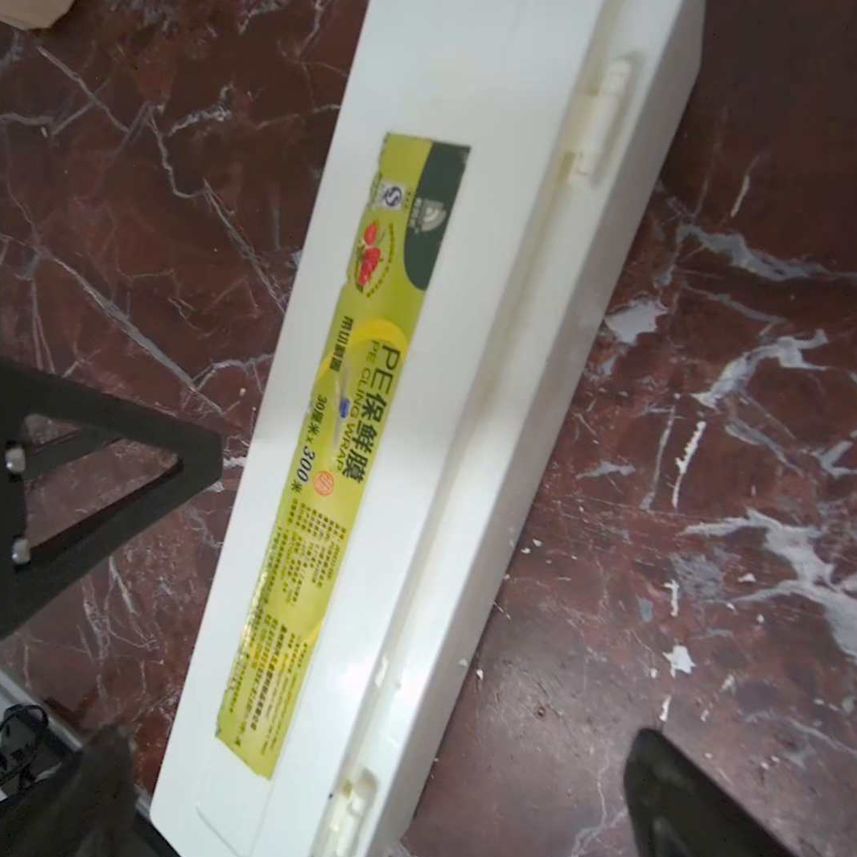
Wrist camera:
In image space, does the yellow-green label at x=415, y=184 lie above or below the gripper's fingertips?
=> above
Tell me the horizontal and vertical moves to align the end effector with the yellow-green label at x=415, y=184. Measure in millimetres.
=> right: 11; up: 79
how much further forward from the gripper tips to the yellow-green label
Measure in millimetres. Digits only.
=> 117
